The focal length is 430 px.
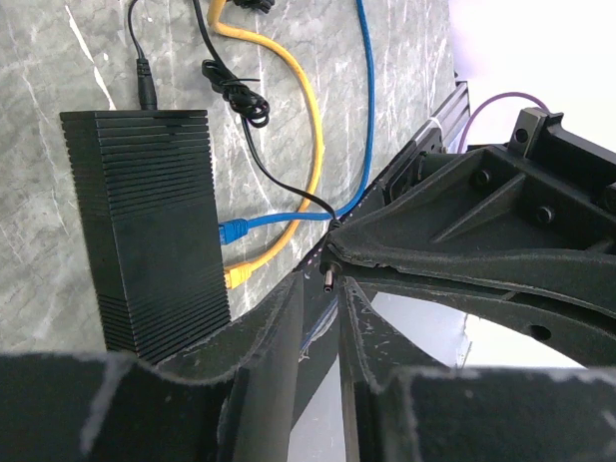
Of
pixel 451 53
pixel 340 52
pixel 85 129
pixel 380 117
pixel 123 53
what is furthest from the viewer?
pixel 451 53

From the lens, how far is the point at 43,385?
0.034 meters

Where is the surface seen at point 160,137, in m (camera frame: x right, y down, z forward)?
(-0.073, -0.047, 0.220)

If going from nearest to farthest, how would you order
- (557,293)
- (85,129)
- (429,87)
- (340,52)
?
(557,293), (85,129), (340,52), (429,87)

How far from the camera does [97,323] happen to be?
0.231 metres

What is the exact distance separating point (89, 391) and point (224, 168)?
10.64 inches

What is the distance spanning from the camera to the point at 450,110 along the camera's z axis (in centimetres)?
69.3

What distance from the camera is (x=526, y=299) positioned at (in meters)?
0.148

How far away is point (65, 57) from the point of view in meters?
0.207

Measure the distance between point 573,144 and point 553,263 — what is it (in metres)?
0.055

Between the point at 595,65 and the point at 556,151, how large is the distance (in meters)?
0.617

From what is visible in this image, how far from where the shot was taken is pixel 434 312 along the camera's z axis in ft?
2.313

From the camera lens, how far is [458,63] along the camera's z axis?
0.744 metres

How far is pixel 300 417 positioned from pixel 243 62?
0.300 meters

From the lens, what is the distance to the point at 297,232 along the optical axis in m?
0.369

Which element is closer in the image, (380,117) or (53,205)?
(53,205)

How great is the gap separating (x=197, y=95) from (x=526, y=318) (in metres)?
0.223

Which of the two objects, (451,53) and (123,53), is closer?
(123,53)

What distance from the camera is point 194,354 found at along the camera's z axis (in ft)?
0.263

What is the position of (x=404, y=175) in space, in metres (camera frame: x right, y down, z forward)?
(0.122, -0.070, 0.535)

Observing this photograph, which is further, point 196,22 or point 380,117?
point 380,117

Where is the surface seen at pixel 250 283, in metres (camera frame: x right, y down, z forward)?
(-0.043, 0.040, 0.326)

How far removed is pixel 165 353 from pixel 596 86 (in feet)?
2.388
